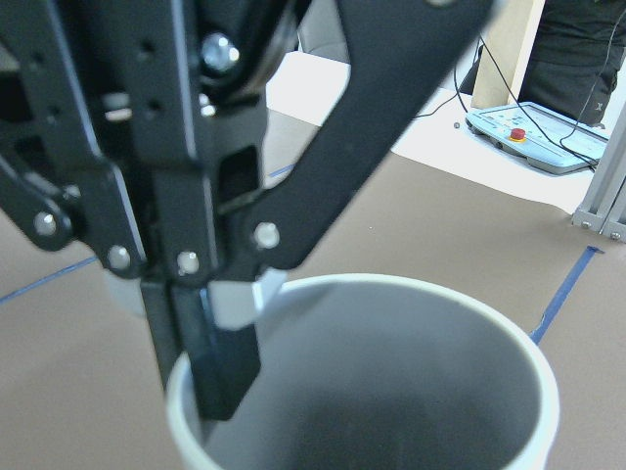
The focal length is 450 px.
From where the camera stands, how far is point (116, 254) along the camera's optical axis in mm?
104

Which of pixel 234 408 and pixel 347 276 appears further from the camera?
pixel 347 276

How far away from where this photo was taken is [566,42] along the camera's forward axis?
49.05 inches

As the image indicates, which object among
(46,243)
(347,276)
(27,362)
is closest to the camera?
(46,243)

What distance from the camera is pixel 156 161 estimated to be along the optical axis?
90 mm

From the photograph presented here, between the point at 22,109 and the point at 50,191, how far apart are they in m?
0.020

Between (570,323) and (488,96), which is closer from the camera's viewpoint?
(570,323)

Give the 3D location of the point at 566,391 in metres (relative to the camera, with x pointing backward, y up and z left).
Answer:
(-0.368, -0.129, -0.206)

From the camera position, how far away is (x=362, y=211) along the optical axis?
0.586 meters

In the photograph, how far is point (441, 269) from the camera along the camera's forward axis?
0.492m

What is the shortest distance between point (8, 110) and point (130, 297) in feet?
0.170

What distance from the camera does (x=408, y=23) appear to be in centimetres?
6.9

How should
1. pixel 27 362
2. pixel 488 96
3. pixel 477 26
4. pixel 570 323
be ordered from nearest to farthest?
pixel 477 26 → pixel 27 362 → pixel 570 323 → pixel 488 96

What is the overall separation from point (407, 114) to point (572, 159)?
969 millimetres

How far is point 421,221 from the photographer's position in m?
0.570

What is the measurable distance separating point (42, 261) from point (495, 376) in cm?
50.0

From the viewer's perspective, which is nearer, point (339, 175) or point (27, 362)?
point (339, 175)

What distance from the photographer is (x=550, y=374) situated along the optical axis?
102 mm

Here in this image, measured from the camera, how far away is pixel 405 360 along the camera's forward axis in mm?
141

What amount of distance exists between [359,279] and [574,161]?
0.916 metres

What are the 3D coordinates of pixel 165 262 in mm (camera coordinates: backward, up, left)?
(-104, -7, 34)

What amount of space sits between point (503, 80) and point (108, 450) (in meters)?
1.155

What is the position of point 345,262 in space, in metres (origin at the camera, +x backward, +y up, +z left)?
(-0.498, -0.032, -0.035)
